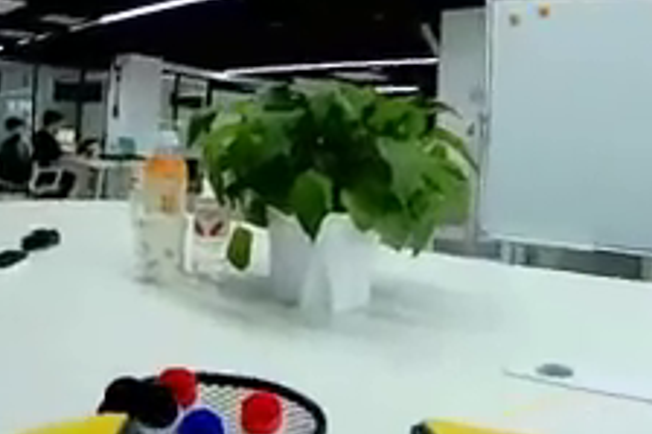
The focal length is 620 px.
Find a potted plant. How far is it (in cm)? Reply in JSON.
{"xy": [339, 167], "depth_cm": 71.2}
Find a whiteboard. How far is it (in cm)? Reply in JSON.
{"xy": [630, 100], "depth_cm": 117.7}
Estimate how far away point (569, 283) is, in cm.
96.0
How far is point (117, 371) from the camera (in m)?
0.505
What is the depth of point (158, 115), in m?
5.508
